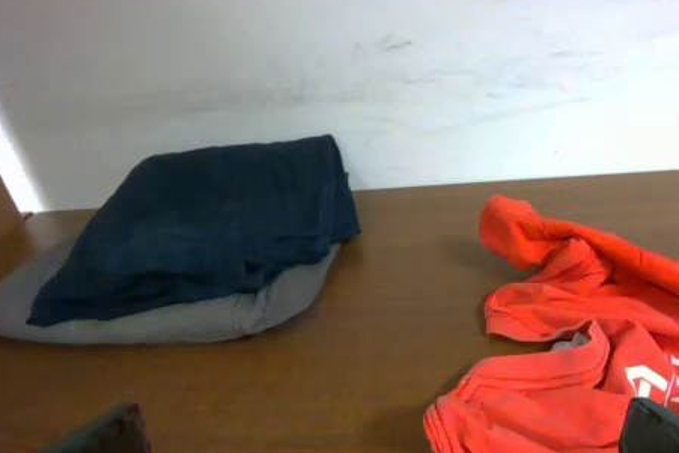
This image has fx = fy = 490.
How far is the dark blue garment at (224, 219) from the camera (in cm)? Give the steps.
Actual size ≈ 27.4 cm
Edge pixels: (73, 248), (351, 195)
Apparent size = √((351 − 73)² + (248 − 195)²) = 283 px
Depth = focal length × actual size ÷ apparent size = 490 × 27.4 ÷ 283 = 47.4 cm
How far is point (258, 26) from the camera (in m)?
0.547
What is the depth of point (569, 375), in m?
0.302
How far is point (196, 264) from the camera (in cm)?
40.1
